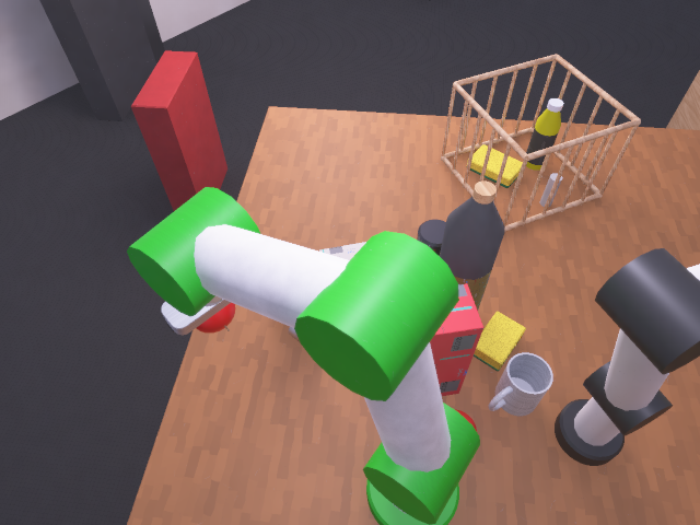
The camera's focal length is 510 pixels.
the bottle @ [474, 240] further from lens than the spot at pixel [305, 290]
True or false? -> true
the spot at pixel [638, 312] further from lens than the sponge @ [498, 340]
True or false? -> false
the spot at pixel [498, 136] further from lens than the spot at pixel [149, 218]
True or false? -> false
the spot at pixel [584, 408] further from lens than the spot at pixel [219, 182]
True or false? -> false
how far away is the spot at pixel [113, 46] from the camera in this shot -> ~2476 millimeters
